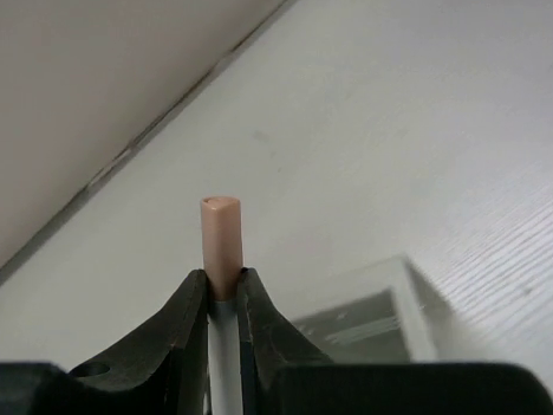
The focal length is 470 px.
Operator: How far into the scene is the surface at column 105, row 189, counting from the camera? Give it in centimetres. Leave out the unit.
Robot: 58
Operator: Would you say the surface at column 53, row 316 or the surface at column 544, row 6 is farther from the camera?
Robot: surface at column 53, row 316
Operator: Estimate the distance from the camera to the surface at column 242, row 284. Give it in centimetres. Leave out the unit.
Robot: 13
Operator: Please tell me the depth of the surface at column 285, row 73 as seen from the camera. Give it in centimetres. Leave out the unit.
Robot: 50
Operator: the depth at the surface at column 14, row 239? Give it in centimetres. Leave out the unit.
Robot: 62
